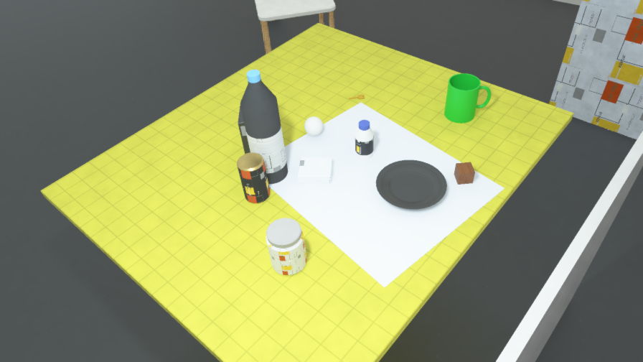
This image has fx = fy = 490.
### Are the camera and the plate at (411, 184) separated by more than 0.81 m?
yes

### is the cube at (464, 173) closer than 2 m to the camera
yes

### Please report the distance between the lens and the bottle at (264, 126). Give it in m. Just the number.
1.17

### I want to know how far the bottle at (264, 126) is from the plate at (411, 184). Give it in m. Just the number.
0.40

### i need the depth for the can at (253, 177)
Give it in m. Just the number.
1.19

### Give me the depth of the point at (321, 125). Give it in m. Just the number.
1.41

